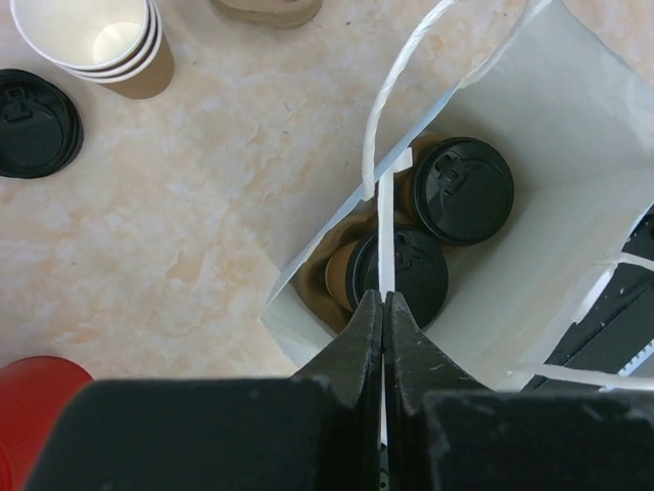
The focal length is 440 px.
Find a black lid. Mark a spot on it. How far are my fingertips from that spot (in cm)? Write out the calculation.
Where the fingertips would meet: at (384, 303), depth: about 14.9 cm
Black lid: at (20, 125), depth: about 39.1 cm
Ahead = object depth - fingertip depth = 39.1 - 14.9 = 24.2 cm
Right of the fingertips: about -32.6 cm
Down from the fingertips: about -12.7 cm
Distance = sqrt(ahead^2 + right^2 + down^2) = sqrt(24.2^2 + (-32.6)^2 + (-12.7)^2) = 42.5 cm
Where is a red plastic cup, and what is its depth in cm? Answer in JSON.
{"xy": [2, 409], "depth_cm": 31.2}
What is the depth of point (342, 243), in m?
0.415
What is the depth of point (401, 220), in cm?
37.6
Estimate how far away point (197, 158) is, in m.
0.436
